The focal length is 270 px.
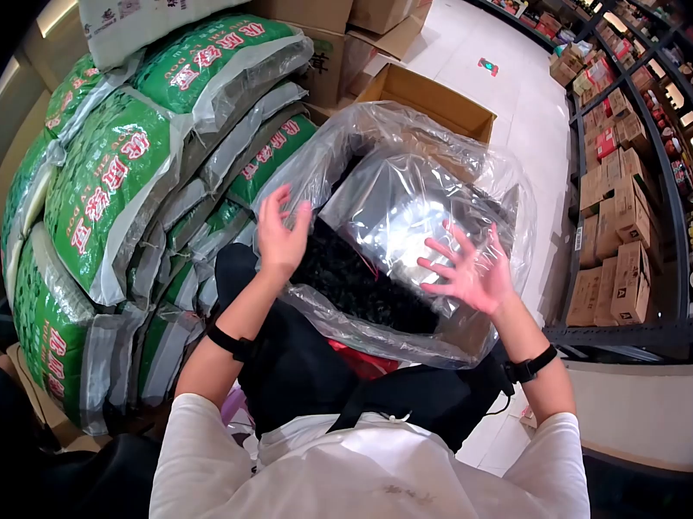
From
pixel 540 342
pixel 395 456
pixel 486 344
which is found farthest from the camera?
pixel 486 344

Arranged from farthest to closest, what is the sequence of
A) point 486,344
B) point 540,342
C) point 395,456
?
point 486,344
point 540,342
point 395,456

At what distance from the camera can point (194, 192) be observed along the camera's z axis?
1.791 ft

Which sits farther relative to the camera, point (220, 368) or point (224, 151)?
point (224, 151)

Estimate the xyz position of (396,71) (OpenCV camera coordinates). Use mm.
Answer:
(157, -635, 720)

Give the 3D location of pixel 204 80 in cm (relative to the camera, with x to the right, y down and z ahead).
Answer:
(-29.8, -36.1, 39.3)

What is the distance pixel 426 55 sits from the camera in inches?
52.75

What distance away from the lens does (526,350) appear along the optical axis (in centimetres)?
31.8

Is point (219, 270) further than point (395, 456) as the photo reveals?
Yes

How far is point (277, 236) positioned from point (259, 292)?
0.276 feet

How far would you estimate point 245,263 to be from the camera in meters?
0.537

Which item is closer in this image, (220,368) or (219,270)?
(220,368)

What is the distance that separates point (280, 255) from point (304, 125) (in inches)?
23.32

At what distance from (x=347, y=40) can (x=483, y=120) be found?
51.0 centimetres

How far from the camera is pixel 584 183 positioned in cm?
102.9

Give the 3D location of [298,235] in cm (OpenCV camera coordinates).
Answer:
(-7.0, -3.4, 37.9)

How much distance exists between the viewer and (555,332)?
37.75 inches

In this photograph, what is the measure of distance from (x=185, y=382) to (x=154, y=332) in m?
0.477

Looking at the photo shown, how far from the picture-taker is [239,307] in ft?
1.160

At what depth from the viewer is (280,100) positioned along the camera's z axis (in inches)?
24.43

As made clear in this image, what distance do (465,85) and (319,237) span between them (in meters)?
1.463

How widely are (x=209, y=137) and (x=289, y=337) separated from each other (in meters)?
0.450

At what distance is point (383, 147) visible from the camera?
546mm
